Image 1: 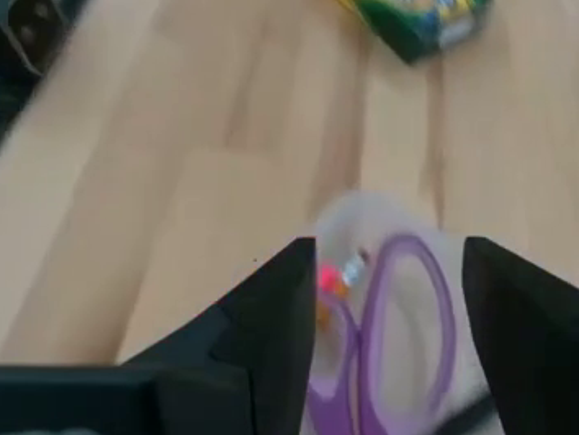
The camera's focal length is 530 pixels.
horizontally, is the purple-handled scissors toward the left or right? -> right
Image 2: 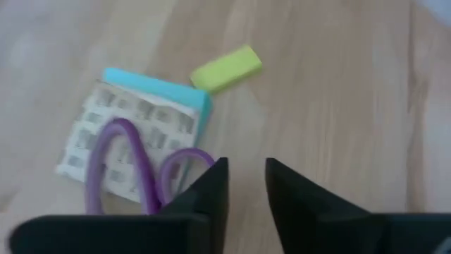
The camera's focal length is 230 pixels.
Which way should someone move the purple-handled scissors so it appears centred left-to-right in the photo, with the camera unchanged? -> right
